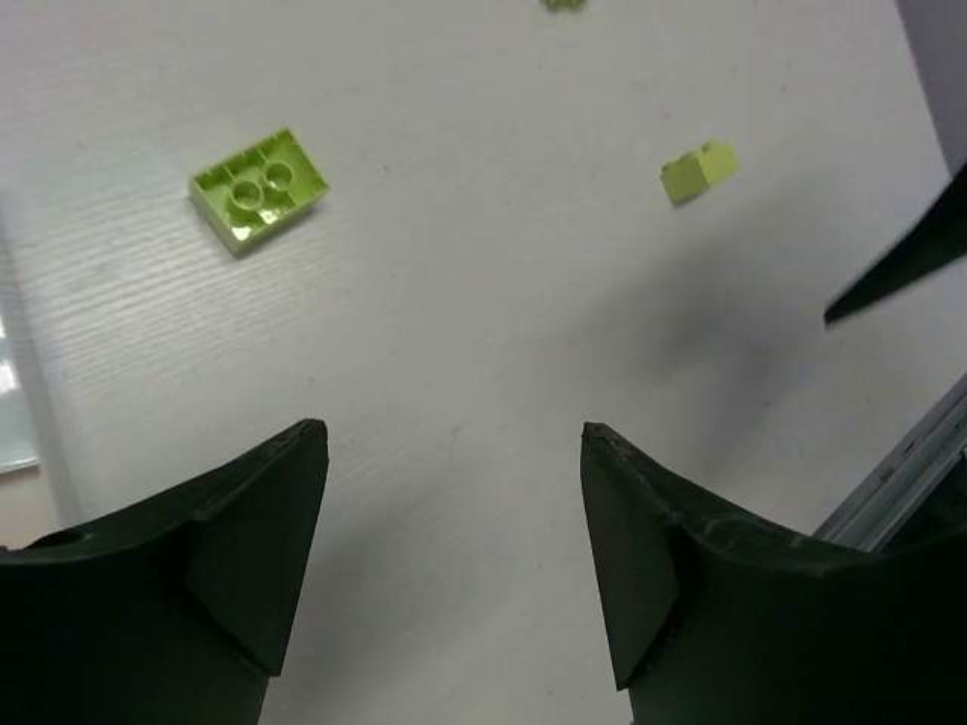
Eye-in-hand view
How far do the arm's fingertips sit from the pale lime lego at column 250, row 195, in inches?
6.3 in.
